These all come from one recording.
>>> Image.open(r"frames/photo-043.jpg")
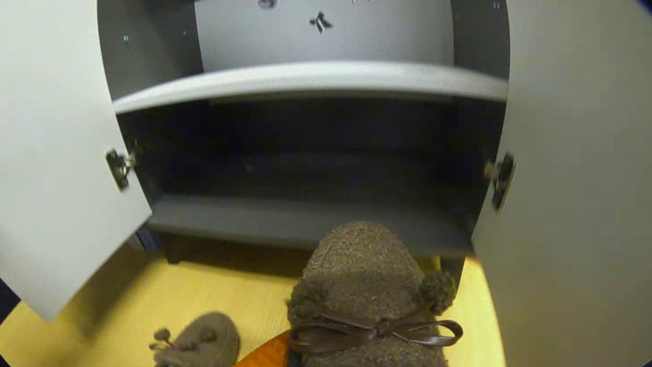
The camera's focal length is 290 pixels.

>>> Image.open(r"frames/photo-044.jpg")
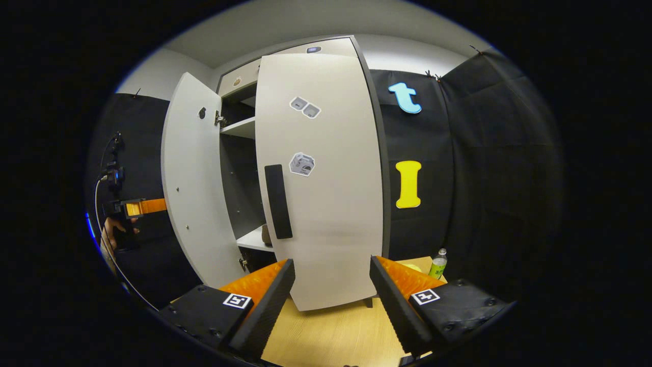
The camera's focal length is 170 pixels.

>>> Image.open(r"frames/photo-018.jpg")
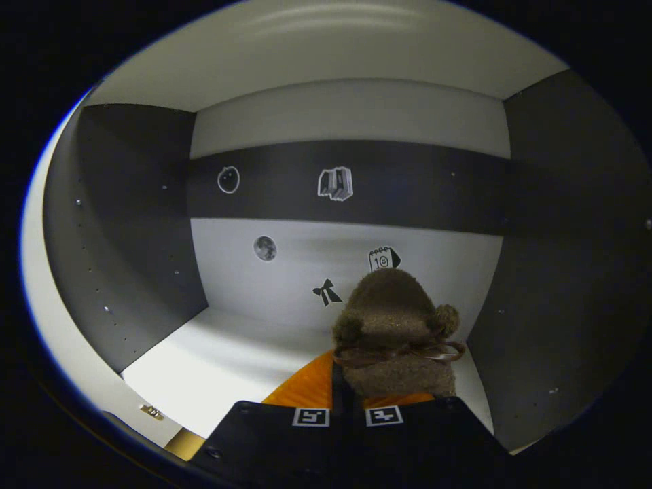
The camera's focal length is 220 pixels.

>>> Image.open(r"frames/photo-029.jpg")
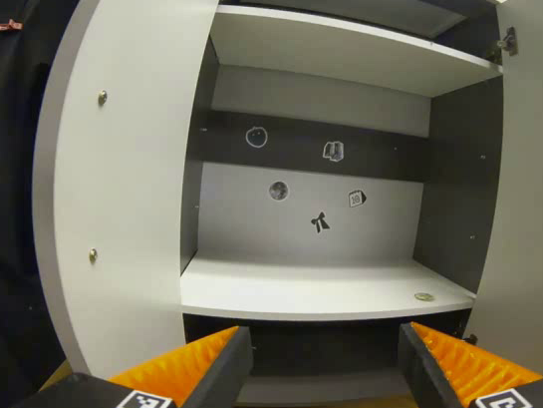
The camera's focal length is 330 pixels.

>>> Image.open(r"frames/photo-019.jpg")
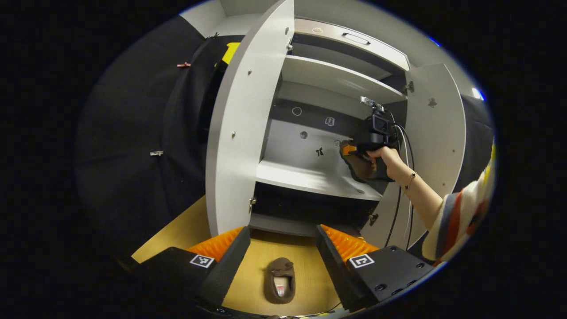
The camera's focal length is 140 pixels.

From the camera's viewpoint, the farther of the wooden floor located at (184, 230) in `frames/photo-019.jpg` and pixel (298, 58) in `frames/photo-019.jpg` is the wooden floor located at (184, 230) in `frames/photo-019.jpg`.
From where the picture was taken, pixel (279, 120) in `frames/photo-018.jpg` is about 10.3 inches away.
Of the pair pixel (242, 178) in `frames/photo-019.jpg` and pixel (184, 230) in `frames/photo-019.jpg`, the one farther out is pixel (184, 230) in `frames/photo-019.jpg`.
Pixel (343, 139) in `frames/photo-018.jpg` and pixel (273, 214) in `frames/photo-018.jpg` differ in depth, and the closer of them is pixel (343, 139) in `frames/photo-018.jpg`.
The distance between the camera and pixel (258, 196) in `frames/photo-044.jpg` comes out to 27.6 inches.
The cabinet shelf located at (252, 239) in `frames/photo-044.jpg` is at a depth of 20.6 inches.
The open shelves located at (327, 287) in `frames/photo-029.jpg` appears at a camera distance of 19.4 inches.
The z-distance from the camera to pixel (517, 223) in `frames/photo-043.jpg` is 7.9 inches.
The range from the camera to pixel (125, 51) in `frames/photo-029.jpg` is 6.4 inches.
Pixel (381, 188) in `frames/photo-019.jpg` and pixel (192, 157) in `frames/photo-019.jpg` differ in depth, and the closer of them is pixel (381, 188) in `frames/photo-019.jpg`.
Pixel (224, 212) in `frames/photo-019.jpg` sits 7.7 inches from the camera.
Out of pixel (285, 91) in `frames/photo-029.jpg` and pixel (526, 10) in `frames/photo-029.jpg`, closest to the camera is pixel (526, 10) in `frames/photo-029.jpg`.
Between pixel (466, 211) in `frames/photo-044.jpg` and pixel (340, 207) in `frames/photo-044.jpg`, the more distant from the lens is pixel (466, 211) in `frames/photo-044.jpg`.
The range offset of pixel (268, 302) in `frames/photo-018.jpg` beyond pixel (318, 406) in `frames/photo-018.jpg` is 10.9 inches.
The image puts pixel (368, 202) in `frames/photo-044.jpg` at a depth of 11.9 inches.
